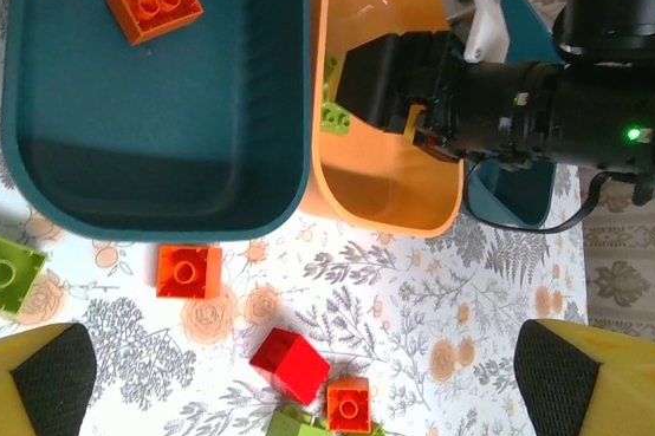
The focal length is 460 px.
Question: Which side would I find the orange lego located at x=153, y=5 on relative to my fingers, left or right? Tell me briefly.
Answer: For the orange lego located at x=153, y=5, it's left.

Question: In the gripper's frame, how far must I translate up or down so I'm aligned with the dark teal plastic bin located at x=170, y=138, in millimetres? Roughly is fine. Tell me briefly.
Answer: You'd move 38 millimeters down.

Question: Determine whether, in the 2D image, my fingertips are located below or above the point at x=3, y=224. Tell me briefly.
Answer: The fingertips appear below the point at x=3, y=224 in the 2D image.

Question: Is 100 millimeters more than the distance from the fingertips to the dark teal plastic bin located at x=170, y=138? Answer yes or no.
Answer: No

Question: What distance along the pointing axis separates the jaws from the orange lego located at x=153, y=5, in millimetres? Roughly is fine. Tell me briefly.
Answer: 229 millimeters in the pointing direction.

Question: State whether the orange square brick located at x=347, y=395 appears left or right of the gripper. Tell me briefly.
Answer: Looks like right.

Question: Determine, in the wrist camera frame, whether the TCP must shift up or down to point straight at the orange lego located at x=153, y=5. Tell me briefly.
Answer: Go up.

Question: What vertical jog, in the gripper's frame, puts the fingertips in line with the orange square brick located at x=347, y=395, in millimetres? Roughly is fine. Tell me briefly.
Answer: You need 232 millimeters down.

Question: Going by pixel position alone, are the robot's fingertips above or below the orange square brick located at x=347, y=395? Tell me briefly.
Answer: The robot's fingertips appear above the orange square brick located at x=347, y=395 in the frame.

